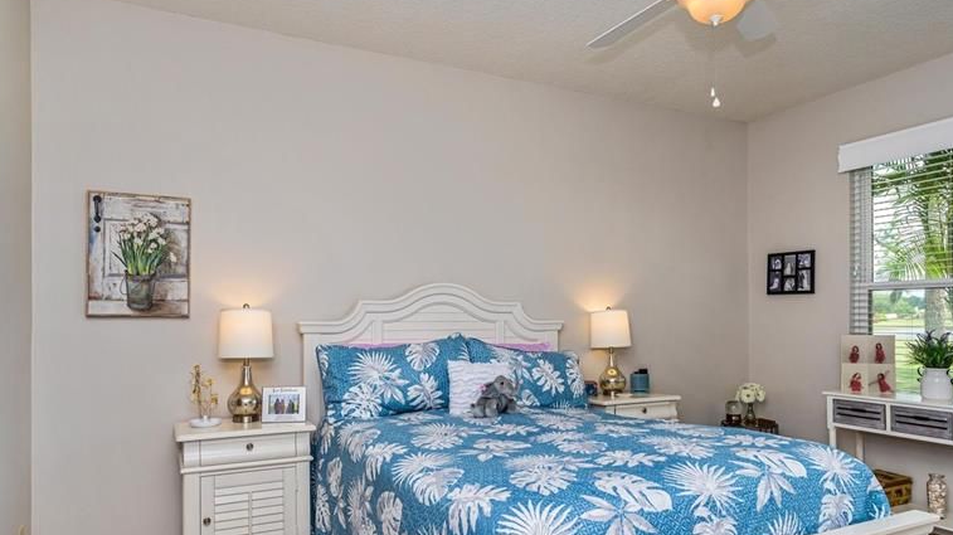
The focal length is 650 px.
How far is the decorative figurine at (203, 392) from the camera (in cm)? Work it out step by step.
Endpoints: (199, 364), (199, 427)
Physical span: about 31.7 cm
Apparent span = 427 - 364 = 63 px
Distance = focal length * physical span / apparent span = 650 * 31.7 / 63 = 327.1 cm
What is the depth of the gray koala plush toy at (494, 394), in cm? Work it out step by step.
Endpoints: (471, 405), (516, 405)
Physical span: about 22.5 cm
Apparent span = 516 - 471 = 45 px
Distance = focal length * physical span / apparent span = 650 * 22.5 / 45 = 325.0 cm
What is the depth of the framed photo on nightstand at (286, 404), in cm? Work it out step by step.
Endpoints: (261, 403), (306, 403)
Physical span: about 22.2 cm
Apparent span = 306 - 261 = 45 px
Distance = focal length * physical span / apparent span = 650 * 22.2 / 45 = 320.7 cm
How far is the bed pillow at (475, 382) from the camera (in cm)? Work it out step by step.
Endpoints: (448, 376), (511, 376)
Physical span: about 32.8 cm
Apparent span = 511 - 448 = 63 px
Distance = focal length * physical span / apparent span = 650 * 32.8 / 63 = 338.4 cm
